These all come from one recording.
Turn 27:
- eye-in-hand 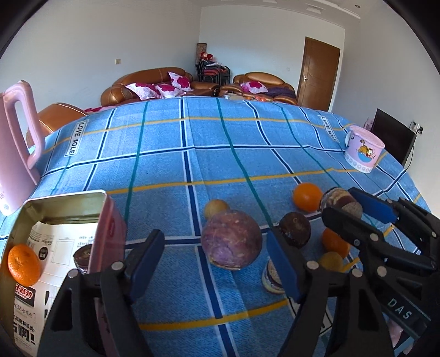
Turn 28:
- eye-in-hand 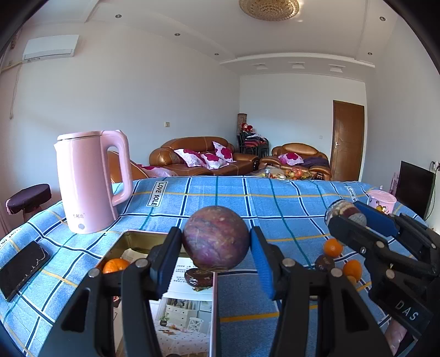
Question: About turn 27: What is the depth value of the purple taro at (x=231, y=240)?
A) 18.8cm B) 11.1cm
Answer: B) 11.1cm

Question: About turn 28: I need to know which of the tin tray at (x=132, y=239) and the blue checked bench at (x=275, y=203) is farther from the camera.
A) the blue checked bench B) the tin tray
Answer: A) the blue checked bench

